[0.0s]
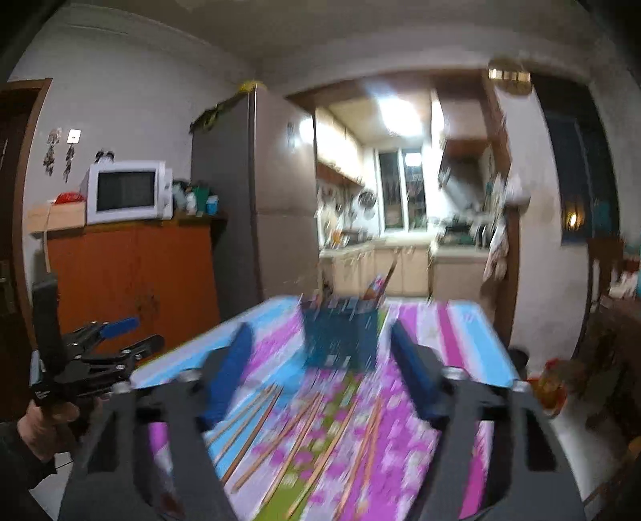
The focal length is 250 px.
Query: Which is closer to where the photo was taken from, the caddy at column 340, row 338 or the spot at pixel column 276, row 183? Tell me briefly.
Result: Looks like the caddy at column 340, row 338.
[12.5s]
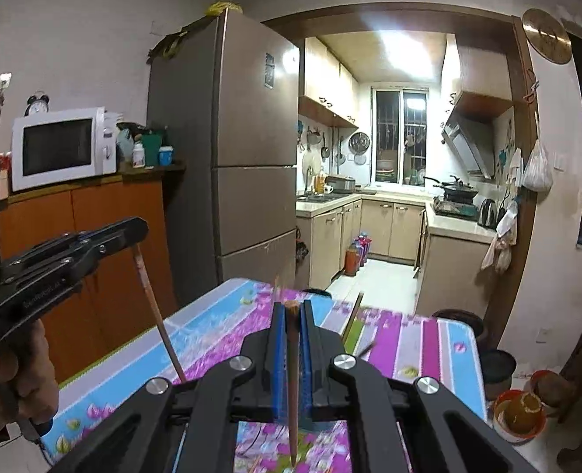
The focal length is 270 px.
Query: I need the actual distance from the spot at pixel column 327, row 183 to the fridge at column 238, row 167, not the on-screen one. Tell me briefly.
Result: That's roughly 86.7 inches.
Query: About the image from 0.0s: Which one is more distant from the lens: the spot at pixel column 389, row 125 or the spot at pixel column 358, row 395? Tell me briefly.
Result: The spot at pixel column 389, row 125, I'd say.
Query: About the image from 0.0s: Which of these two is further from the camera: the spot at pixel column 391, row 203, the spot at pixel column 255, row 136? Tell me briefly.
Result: The spot at pixel column 391, row 203 is more distant.
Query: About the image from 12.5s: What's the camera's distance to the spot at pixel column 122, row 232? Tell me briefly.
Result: Depth: 6.0 inches.
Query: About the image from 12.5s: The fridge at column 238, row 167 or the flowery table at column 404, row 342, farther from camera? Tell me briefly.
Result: The fridge is farther.
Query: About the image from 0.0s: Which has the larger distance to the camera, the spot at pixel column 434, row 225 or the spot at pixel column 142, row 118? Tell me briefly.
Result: The spot at pixel column 434, row 225, I'd say.
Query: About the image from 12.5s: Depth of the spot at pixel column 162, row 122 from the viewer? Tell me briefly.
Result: The camera is 43.9 inches from the spot at pixel column 162, row 122.
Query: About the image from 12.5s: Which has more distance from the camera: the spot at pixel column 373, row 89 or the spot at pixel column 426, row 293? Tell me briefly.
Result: the spot at pixel column 373, row 89
